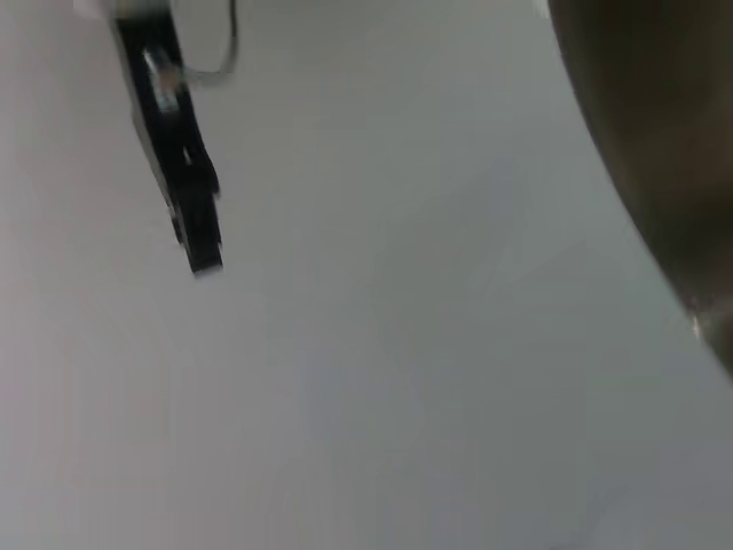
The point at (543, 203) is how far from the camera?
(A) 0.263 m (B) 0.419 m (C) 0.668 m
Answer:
B
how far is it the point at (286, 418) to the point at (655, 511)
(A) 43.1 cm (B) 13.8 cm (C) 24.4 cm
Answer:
C
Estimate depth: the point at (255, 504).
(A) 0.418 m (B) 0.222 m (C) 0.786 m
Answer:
A
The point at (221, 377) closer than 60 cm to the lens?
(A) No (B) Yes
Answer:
B
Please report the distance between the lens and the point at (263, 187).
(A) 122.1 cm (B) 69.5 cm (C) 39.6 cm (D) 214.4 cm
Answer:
C
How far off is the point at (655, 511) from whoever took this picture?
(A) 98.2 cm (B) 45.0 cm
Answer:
B
